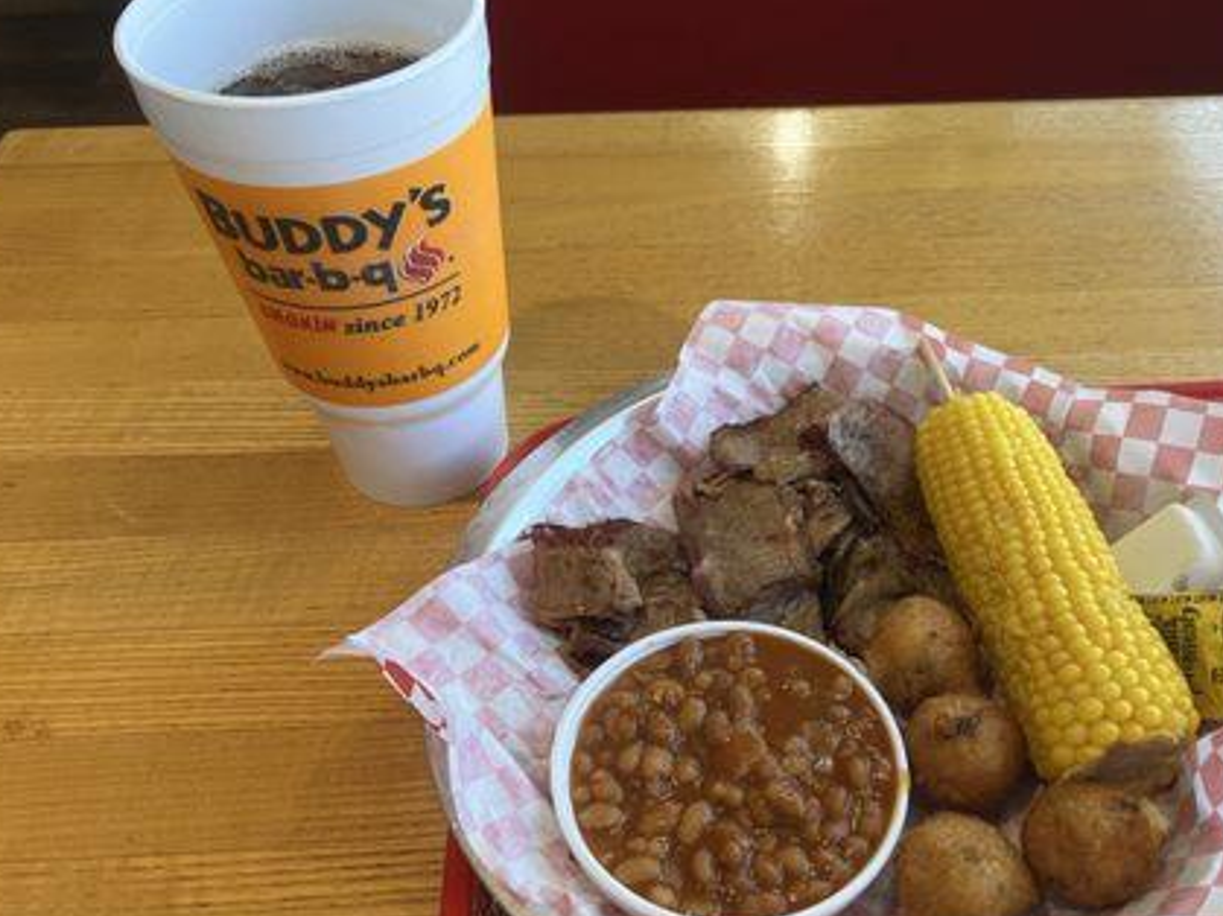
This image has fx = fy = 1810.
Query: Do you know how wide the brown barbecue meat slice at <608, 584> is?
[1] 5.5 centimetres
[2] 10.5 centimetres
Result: [1]
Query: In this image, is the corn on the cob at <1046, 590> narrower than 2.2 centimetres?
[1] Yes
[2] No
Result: [2]
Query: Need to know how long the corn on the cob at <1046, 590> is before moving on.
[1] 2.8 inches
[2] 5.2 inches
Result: [2]
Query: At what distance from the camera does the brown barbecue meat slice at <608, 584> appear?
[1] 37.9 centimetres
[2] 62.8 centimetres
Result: [2]
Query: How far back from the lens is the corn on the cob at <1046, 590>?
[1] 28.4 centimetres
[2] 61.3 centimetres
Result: [2]
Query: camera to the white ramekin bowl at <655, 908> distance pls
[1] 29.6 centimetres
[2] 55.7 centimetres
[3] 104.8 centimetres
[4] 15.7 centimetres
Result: [2]
